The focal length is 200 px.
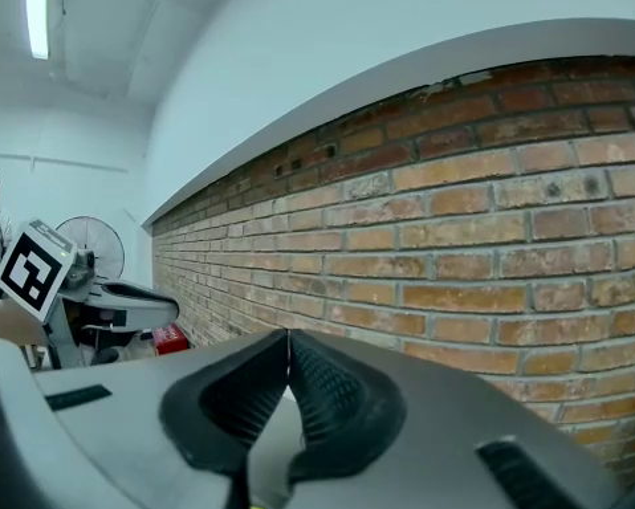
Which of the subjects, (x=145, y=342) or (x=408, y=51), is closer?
(x=408, y=51)

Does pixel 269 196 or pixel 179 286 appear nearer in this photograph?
pixel 269 196

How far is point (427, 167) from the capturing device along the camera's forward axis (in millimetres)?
346

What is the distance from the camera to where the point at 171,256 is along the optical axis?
129.9cm

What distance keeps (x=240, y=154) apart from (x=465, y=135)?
0.583 metres

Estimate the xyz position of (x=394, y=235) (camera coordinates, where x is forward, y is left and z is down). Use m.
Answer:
(0.398, -0.156, -0.036)

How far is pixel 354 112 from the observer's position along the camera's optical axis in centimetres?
41.7

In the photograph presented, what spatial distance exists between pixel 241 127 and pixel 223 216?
17.07 inches

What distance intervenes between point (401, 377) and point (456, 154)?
15.80 inches

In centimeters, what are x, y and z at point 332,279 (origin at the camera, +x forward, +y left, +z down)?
(48.9, -3.5, 6.0)

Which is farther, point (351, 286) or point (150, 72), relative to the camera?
point (150, 72)

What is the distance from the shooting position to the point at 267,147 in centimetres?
51.5

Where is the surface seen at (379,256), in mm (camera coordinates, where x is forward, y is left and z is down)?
(418, -131, 6)

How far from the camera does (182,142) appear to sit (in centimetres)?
80.2

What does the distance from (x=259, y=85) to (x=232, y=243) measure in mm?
569

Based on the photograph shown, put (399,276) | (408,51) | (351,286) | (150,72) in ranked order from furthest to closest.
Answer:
(150,72), (351,286), (399,276), (408,51)

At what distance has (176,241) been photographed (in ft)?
3.996

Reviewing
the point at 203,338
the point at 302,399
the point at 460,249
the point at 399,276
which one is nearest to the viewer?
the point at 302,399

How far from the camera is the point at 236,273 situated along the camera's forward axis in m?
0.739

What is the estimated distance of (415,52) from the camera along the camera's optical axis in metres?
0.206

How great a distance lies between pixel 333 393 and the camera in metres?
0.080

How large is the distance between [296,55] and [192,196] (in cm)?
99.7

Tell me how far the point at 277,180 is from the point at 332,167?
19.9 cm
